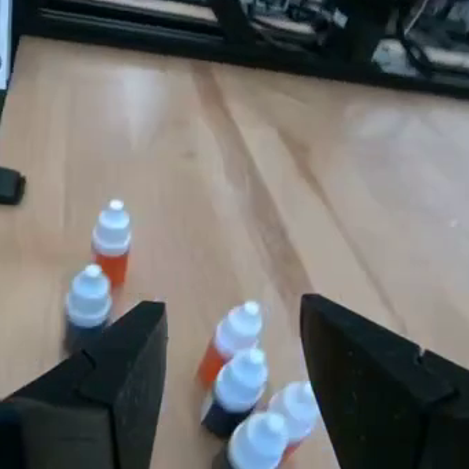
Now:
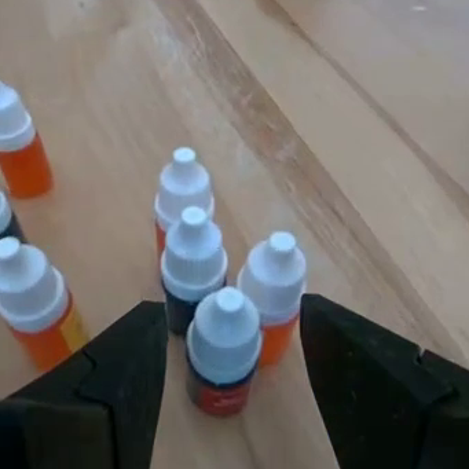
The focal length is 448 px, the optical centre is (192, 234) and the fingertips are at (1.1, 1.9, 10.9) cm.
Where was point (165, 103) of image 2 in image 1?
[217, 235]
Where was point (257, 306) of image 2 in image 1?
[284, 429]
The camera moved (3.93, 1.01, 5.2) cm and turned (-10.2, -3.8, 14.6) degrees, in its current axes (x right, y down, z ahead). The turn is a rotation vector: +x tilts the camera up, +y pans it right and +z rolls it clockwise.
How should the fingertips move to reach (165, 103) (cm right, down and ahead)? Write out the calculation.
In image 1: (217, 235)
Lens distortion: small
Without the rotation = (217, 235) rotated by (10.2, 3.8, -14.6) degrees = (237, 145)
Parallax in x = 237 − 165 = 72 px
Pixels from centre = 237 − 192 = 45 px
Depth = (focal length × move right − pixels from centre × move ahead) / parallax = (448 × 3.93 − 45 × 5.2) / 72 = (1760.64 − 234) / 72 = 1526.64 / 72 = 21.2 cm
Right of the camera = (x − centre x) × depth / focal length = (165 − 192) × 21.2 / 448 = -1.3 cm
Down from the camera = (y − centre y) × depth / focal length = (103 − 234) × 21.2 / 448 = -6.2 cm
Offset = (right, down, depth) − fingertips = (-1.3, -6.2, 21.2) − (1.1, 1.9, 10.9) = (-2.4, -8.1, 10.3) cm
Between the fingers? no
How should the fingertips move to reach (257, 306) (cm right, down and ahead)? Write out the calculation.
In image 1: (284, 429)
Lens distortion: small
Without the rotation = (284, 429) rotated by (10.2, 3.8, -14.6) degrees = (344, 312)
Parallax in x = 344 − 257 = 87 px
Pixels from centre = 344 − 192 = 152 px
Depth = (focal length × move right − pixels from centre × move ahead) / parallax = (448 × 3.93 − 152 × 5.2) / 87 = (1760.64 − 790.4) / 87 = 970.24 / 87 = 11.2 cm
Right of the camera = (x − centre x) × depth / focal length = (257 − 192) × 11.2 / 448 = 1.6 cm
Down from the camera = (y − centre y) × depth / focal length = (306 − 234) × 11.2 / 448 = 1.8 cm
Offset = (right, down, depth) − fingertips = (1.6, 1.8, 11.2) − (1.1, 1.9, 10.9) = (0.5, -0.1, 0.3) cm
Between the fingers? yes
